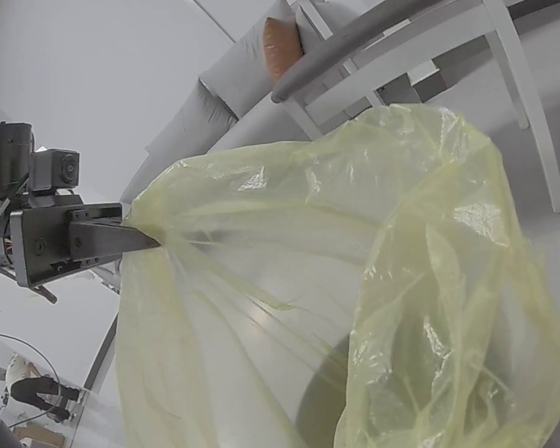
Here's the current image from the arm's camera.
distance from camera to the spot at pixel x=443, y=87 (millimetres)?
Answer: about 1208mm
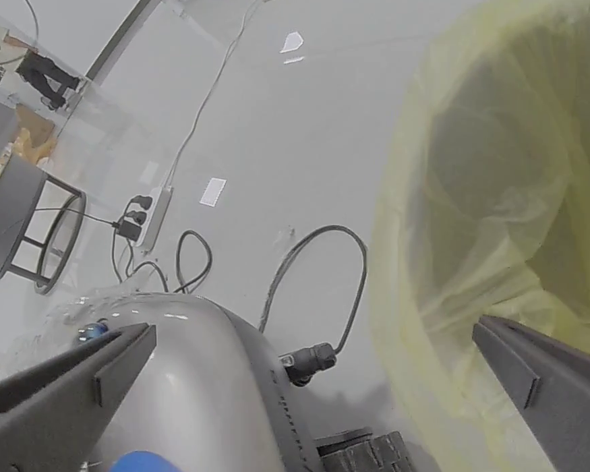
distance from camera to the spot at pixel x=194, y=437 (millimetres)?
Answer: about 200mm
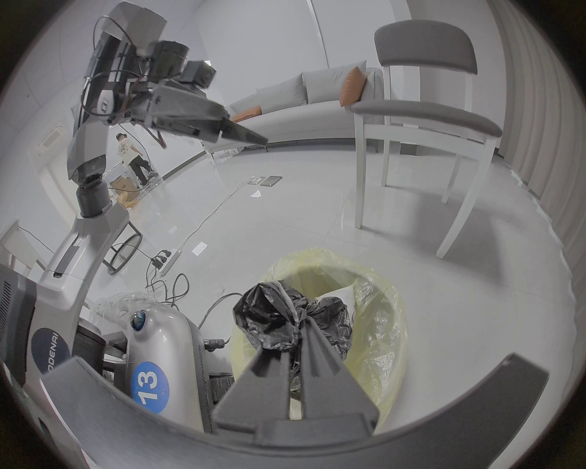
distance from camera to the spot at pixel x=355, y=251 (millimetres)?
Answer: about 539mm
